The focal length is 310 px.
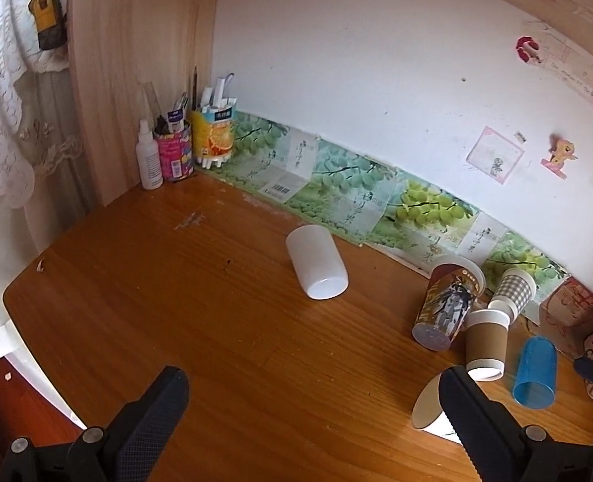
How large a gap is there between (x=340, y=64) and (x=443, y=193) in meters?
0.266

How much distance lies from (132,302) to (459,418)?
38.2cm

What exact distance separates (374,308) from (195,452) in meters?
0.286

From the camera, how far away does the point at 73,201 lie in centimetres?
48.1

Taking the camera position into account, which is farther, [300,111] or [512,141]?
[300,111]

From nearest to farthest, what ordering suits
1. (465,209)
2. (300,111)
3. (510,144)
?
(510,144) → (465,209) → (300,111)

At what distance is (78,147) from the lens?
43.3cm

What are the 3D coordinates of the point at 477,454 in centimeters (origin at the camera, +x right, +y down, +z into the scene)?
(5.5, 6.3, 6.3)

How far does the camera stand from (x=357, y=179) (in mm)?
532

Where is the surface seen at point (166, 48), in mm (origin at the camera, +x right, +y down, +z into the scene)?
(-225, -340, 417)

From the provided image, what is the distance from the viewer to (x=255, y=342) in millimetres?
338

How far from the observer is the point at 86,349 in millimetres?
293

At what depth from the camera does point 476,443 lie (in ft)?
0.214

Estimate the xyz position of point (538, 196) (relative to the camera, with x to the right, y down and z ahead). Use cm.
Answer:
(36.9, -8.5, 36.0)

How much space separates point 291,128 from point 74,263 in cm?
43.5

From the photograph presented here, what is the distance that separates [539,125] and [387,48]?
0.804 feet

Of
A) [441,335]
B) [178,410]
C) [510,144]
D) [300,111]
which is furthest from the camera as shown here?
[300,111]

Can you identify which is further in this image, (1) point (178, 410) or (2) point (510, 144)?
(2) point (510, 144)

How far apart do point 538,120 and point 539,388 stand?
0.385m

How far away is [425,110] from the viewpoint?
1.313 ft

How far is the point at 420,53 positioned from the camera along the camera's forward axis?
0.353 m

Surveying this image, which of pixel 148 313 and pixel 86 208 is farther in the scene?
pixel 86 208

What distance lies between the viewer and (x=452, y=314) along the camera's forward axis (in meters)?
0.329
